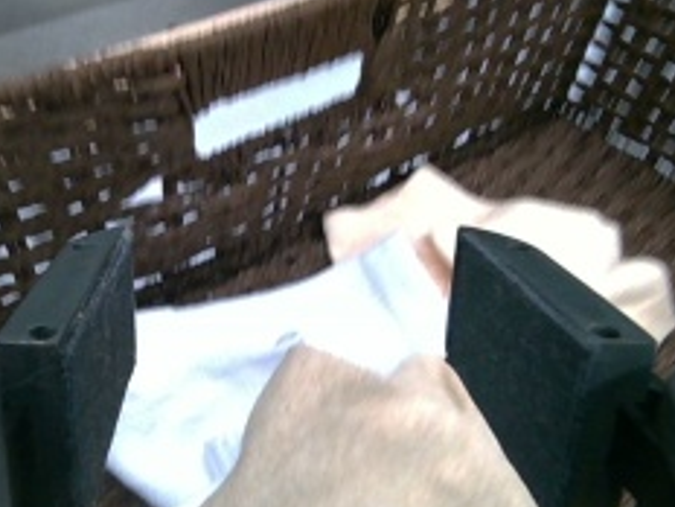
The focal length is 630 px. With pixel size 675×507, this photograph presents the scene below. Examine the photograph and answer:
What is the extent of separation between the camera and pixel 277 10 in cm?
20.6

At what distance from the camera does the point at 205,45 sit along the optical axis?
0.191m

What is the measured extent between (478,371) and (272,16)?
14.8 cm

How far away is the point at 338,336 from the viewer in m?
0.237

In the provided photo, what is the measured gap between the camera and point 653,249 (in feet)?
1.001

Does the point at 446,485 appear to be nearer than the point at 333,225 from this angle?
Yes

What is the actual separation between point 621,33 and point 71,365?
1.056 feet

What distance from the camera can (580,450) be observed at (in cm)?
7.9

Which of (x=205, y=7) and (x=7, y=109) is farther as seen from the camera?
(x=205, y=7)

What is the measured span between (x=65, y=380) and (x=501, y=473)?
0.444 feet

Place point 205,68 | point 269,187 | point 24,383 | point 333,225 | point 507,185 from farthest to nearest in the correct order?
point 507,185 → point 333,225 → point 269,187 → point 205,68 → point 24,383

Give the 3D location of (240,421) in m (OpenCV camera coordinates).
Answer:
(-0.031, 0.052, 0.195)

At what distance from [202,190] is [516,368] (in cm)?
16.1

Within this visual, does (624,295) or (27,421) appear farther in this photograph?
(624,295)

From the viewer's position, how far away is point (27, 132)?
0.556 feet

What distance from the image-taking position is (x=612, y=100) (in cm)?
33.8

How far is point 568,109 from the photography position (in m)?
0.357

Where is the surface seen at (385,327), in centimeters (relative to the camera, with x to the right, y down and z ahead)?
(1.7, 2.7, 24.1)

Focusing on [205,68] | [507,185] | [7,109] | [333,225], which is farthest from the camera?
[507,185]

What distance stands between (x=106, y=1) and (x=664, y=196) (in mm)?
1515

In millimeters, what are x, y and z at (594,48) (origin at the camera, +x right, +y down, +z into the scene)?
(124, -101, 333)

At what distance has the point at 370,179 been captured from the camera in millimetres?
289

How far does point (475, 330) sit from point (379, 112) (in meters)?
0.179
